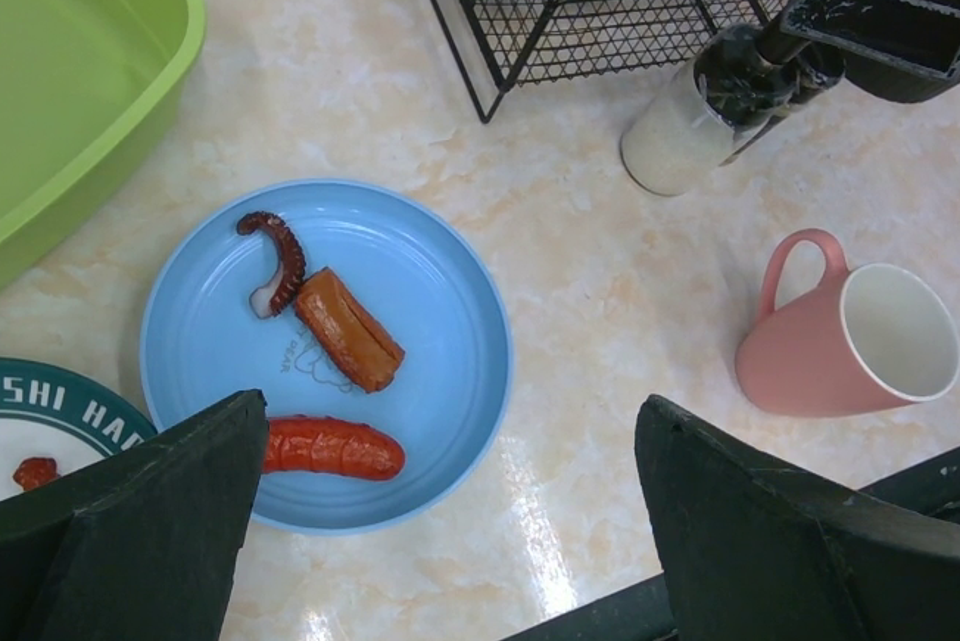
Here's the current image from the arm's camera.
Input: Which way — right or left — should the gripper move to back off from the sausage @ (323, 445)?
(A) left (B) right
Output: (B) right
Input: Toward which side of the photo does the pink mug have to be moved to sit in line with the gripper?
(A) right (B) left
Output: (B) left
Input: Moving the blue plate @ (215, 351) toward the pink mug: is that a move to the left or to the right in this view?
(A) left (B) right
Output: (B) right
